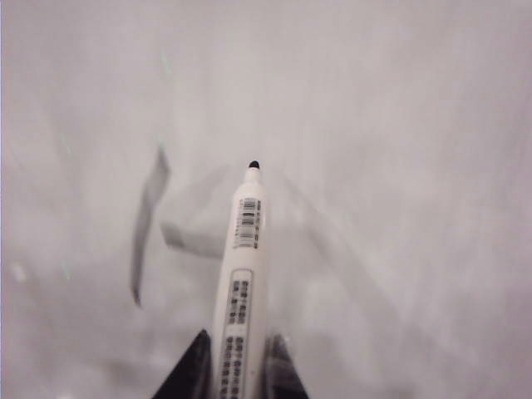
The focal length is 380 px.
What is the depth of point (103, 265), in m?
0.214
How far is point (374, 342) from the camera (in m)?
0.210
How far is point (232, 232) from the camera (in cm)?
12.4
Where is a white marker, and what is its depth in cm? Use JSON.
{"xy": [238, 327], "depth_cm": 9.4}
